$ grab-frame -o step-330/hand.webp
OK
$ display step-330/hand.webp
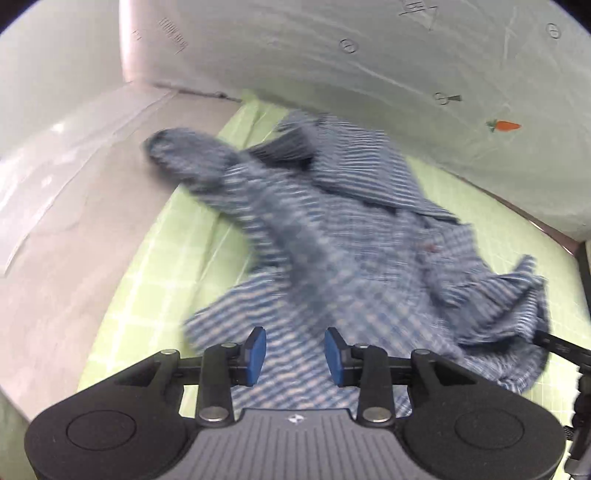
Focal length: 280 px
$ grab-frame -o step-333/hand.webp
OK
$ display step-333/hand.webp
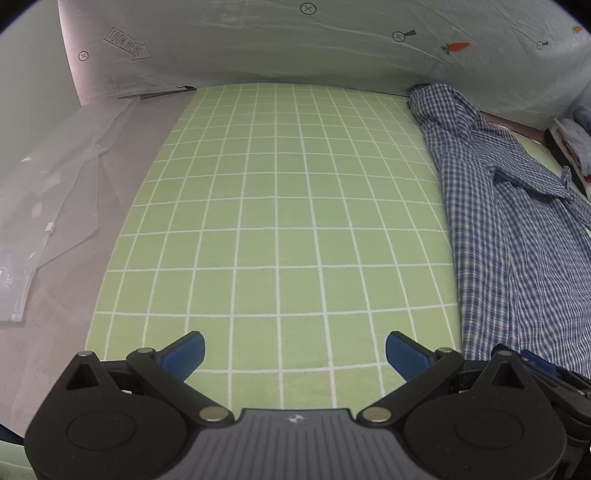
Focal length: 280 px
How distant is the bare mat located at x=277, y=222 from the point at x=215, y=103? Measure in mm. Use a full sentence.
Going straight from the point at x=215, y=103 to the bare mat located at x=277, y=222 covers 356 millimeters.
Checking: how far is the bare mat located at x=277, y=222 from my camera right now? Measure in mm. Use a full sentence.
The distance from the camera to the bare mat located at x=277, y=222 is 279 millimeters.
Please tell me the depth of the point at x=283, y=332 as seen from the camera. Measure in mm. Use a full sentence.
The distance from the camera to the point at x=283, y=332 comes out to 213 millimeters.
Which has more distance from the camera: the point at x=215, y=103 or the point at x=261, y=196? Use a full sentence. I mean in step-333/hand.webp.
Seen from the camera, of the point at x=261, y=196 and the point at x=215, y=103 the further one is the point at x=215, y=103.
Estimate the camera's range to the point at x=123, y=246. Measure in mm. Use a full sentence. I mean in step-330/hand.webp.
The point at x=123, y=246 lies at roughly 299 millimeters from the camera.
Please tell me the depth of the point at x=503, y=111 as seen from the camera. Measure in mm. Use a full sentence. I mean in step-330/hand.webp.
The z-distance from the camera to the point at x=503, y=111 is 338 millimeters.
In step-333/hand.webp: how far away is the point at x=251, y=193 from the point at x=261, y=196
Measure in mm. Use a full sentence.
The actual distance between the point at x=261, y=196 and the point at x=251, y=193 is close to 12 millimeters.
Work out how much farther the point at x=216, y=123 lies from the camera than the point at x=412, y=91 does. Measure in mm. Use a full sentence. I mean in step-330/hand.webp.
From the viewpoint, the point at x=216, y=123 is farther than the point at x=412, y=91 by approximately 91 millimeters.
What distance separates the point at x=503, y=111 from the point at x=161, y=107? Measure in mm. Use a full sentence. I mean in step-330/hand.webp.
The direct distance between the point at x=503, y=111 and the point at x=161, y=107 works out to 718 millimeters.
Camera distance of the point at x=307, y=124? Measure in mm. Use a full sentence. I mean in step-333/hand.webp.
The distance between the lens and the point at x=307, y=124 is 409 millimeters.
